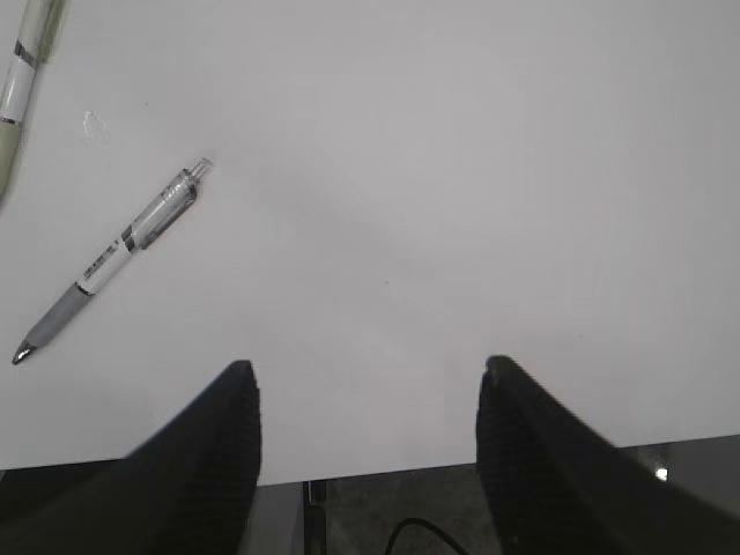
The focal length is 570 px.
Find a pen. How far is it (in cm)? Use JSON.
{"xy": [178, 195], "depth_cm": 30.9}
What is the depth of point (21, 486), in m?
0.339
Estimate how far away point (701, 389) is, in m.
0.360
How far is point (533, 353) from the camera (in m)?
0.347
